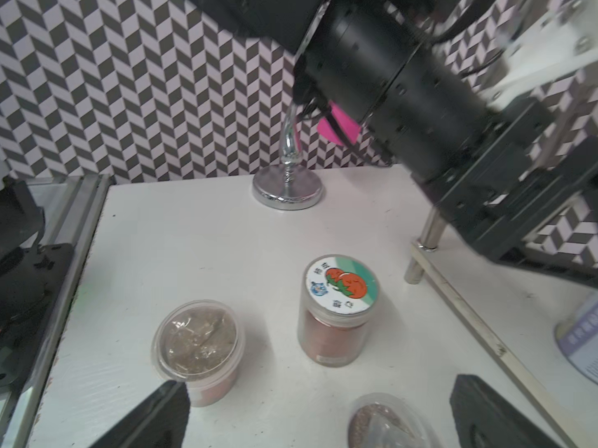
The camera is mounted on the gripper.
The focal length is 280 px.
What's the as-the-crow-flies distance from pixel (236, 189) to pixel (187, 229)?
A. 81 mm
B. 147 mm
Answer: B.
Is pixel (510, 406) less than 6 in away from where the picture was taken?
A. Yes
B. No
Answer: A.
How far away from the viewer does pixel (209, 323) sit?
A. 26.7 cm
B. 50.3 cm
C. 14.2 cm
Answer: A.
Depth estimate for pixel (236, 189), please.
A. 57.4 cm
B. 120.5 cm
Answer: A.
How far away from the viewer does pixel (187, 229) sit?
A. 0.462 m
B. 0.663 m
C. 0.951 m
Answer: A.
